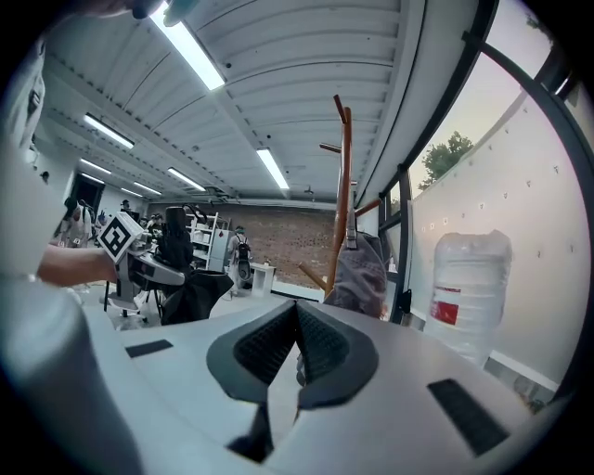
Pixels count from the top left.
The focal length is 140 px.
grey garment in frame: yes
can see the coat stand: yes
